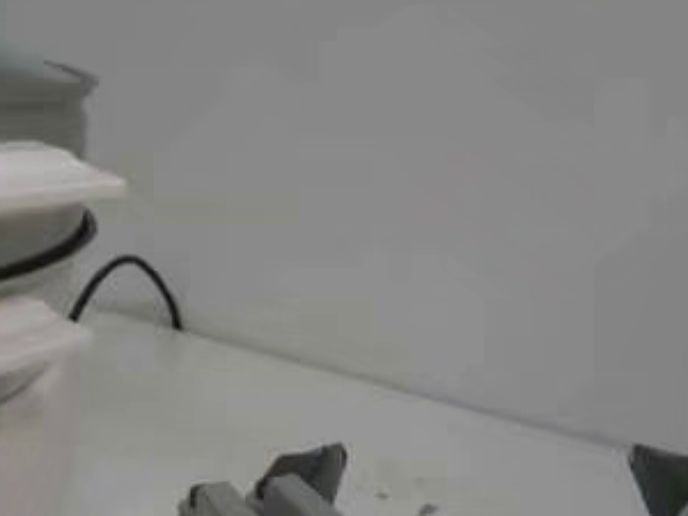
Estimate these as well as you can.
<question>What's the as-the-crow-flies distance from the point at (150, 420) to the point at (631, 285) (cm)? A rough figure will do. Say it as you would aloud.</question>
<answer>Thirty-four centimetres</answer>
<question>Distance of the point at (237, 191) from the lens (cm)? A rough figure will do. Say it as you would aloud.</question>
<answer>Sixty-three centimetres</answer>
<question>does the point at (1, 163) exceed 12 centimetres in distance from the camera
(yes/no)</question>
<answer>Yes</answer>
